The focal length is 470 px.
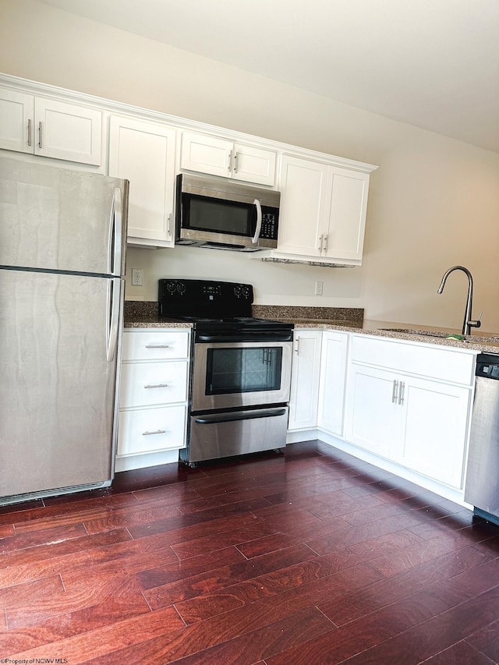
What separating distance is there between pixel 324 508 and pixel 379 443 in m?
0.69

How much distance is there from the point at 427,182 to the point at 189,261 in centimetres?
256

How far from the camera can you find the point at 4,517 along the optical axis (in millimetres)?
2105

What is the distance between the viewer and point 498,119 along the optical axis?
13.2 ft

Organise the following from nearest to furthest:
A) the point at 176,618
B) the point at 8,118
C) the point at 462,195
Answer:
the point at 176,618
the point at 8,118
the point at 462,195

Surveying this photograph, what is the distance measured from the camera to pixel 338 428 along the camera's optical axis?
10.5ft

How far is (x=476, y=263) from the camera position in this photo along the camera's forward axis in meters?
4.89

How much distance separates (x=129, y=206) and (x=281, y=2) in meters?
1.39

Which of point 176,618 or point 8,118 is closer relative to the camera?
point 176,618

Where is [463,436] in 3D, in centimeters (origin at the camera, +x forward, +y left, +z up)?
(237, -108, -53)

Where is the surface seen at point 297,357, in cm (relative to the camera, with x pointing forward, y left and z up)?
(322, -33, -17)

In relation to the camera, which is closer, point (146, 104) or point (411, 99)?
point (146, 104)

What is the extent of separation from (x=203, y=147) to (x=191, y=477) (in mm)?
1990

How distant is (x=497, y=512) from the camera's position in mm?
2223

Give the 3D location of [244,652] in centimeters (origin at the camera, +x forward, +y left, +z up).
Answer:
(140, 2, -96)

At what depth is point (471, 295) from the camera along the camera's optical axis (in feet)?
10.4

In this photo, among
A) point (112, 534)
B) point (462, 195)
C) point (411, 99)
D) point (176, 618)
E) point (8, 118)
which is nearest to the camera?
point (176, 618)

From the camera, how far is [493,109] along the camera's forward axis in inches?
150

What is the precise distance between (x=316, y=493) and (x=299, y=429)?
30.6 inches

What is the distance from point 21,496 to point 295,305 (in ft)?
7.71

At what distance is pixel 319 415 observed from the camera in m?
3.37

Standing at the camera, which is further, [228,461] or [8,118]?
[228,461]

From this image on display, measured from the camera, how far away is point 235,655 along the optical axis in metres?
1.39
